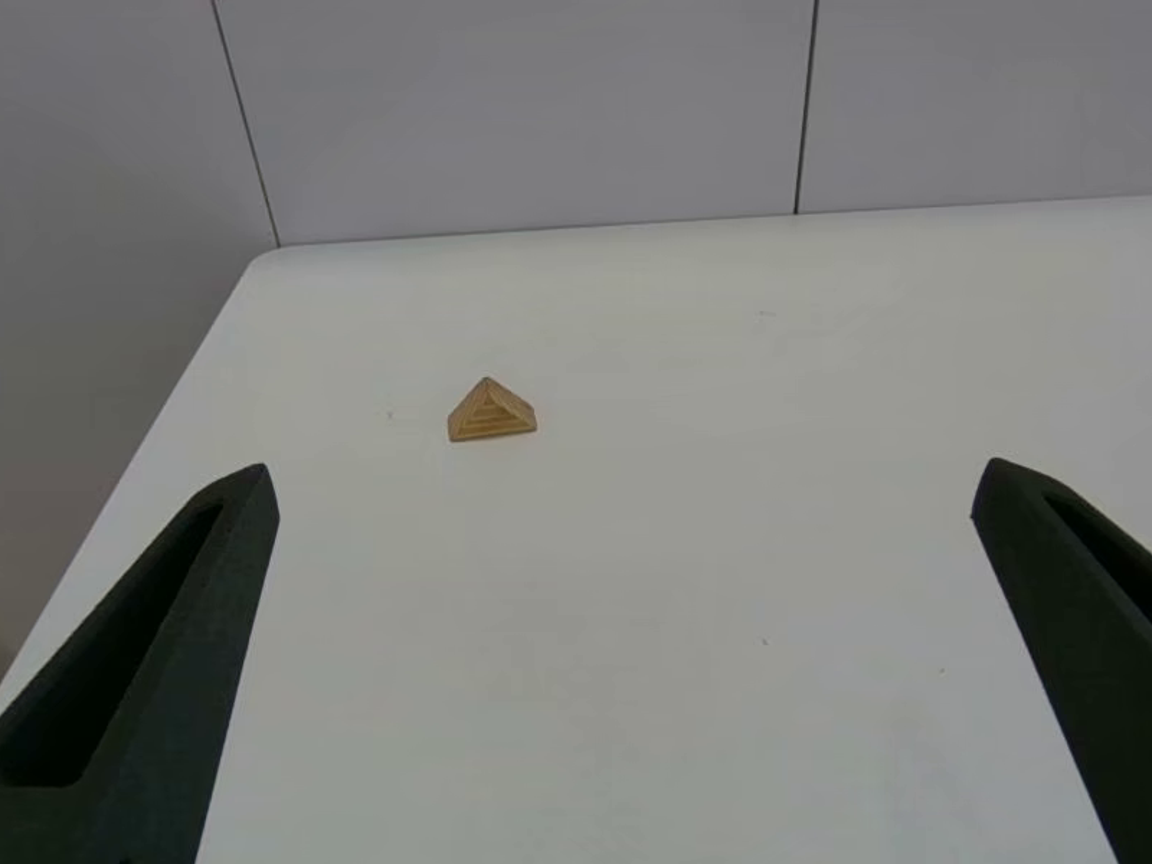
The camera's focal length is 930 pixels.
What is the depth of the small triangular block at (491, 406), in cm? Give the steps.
Real size ~ 4.2 cm
Edges: (451, 412), (526, 402)
Size in pixels = sqrt((526 - 451)**2 + (412 - 402)**2) = 76 px
Depth = focal length * real size / size in pixels = 930 * 4.2 / 76 = 51.4 cm
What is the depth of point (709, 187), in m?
0.694
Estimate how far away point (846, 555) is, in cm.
42.1
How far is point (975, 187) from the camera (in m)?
0.694
